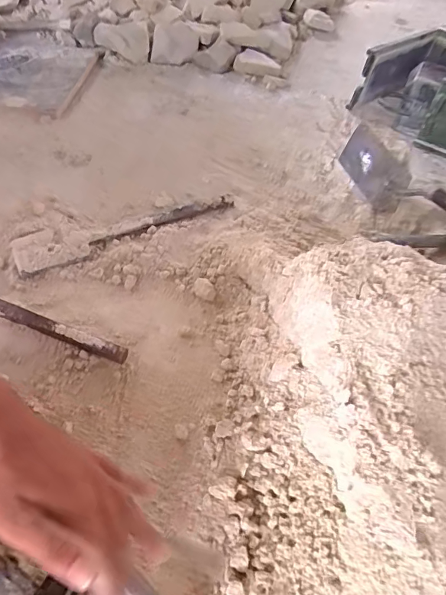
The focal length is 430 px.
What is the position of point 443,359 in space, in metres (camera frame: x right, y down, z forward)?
(0.220, 0.061, 0.458)

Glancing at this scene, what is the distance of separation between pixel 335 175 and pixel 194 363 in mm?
409

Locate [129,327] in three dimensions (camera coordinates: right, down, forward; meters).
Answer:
(-0.115, 0.035, 0.521)

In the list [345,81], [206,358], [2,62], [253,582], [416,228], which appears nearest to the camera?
[253,582]

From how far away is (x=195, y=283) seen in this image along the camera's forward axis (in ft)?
1.844

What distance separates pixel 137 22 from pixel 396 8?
0.730m

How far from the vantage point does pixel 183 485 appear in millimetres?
433

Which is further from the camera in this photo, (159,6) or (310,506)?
(159,6)

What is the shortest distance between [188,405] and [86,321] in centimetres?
15.9

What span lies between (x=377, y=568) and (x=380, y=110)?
2.561ft

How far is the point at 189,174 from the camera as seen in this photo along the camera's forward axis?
0.685 meters

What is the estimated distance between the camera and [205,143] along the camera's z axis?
737mm

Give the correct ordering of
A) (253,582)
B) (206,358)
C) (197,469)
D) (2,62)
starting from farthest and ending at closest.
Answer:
1. (2,62)
2. (206,358)
3. (197,469)
4. (253,582)

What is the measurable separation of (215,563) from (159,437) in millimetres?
122

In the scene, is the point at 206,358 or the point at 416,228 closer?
the point at 206,358

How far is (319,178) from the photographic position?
28.06 inches

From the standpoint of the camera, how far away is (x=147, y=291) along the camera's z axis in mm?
554

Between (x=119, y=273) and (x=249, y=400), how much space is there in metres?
0.228

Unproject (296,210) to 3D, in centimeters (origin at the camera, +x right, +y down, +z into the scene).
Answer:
(11.1, -13.4, 66.5)

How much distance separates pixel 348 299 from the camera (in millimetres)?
453

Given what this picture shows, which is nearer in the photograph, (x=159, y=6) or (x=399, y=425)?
(x=399, y=425)

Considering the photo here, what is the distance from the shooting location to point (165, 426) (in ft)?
1.525

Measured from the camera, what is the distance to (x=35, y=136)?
27.06 inches
